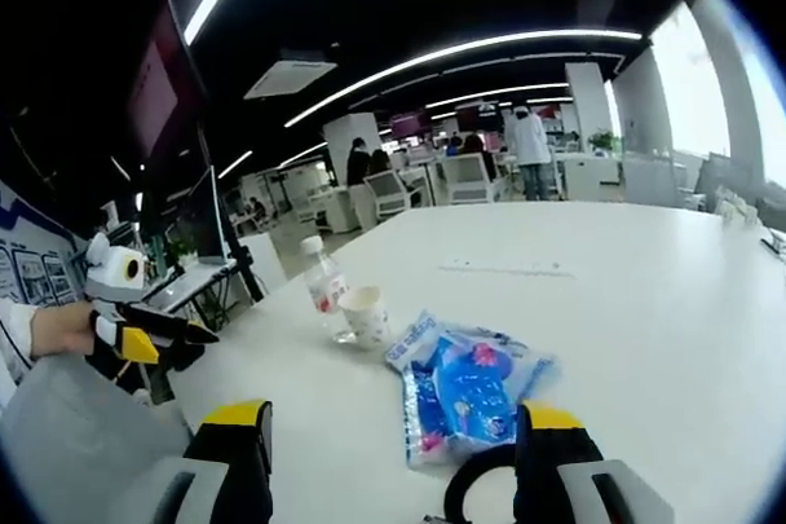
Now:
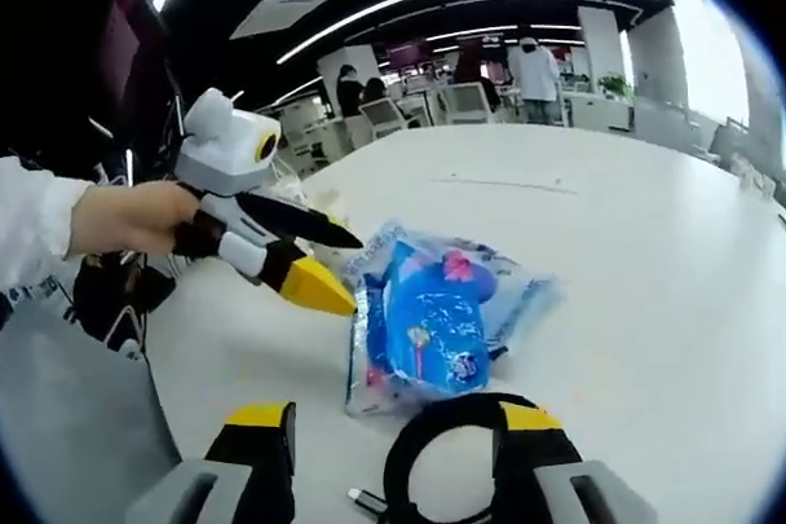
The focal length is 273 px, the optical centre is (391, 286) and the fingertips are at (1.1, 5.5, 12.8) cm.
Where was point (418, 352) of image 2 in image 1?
[463, 419]
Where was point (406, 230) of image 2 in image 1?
[436, 321]
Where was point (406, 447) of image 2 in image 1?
[459, 483]
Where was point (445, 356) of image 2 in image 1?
[482, 421]
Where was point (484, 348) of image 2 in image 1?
[508, 413]
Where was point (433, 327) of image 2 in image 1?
[471, 401]
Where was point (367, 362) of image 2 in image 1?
[421, 429]
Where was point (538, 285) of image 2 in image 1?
[544, 363]
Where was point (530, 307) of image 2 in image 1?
[539, 381]
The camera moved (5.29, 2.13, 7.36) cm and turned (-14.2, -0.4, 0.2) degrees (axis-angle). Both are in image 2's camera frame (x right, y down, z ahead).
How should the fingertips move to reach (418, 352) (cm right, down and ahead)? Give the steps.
Match in image 1: (463, 419)
Lens distortion: too large to triangulate
Depth by eye ≈ 17.9 cm
Right of the camera ≈ 1.8 cm
Down from the camera ≈ 4.5 cm
Offset = (right, down, depth) - fingertips = (1.8, 4.5, 17.9) - (1.1, 5.5, 12.8) = (0.7, -1.0, 5.1) cm
Between the fingers? no
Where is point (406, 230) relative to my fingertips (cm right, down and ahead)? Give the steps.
Match in image 1: (436, 321)
Lens distortion: small
With the camera's turn undone = (436, 321) rotated by (14.2, 0.4, -0.2) degrees = (438, 253)
Shift in x = 438 - 406 = 32 px
Pixels from centre = 438 - 391 = 47 px
Depth = (focal length · move right - pixels from centre · move ahead) / shift = (273 · 5.29 - 47 · 7.36) / 32 = (1444.17 - 345.92) / 32 = 1098.25 / 32 = 34.3 cm
Right of the camera = (x - centre x) · depth / focal length = (406 - 391) · 34.3 / 273 = 1.9 cm
Down from the camera = (y - centre y) · depth / focal length = (230 - 286) · 34.3 / 273 = -7.0 cm
Offset = (right, down, depth) - fingertips = (1.9, -7.0, 34.3) - (1.1, 5.5, 12.8) = (0.8, -12.5, 21.5) cm
Between the fingers? no
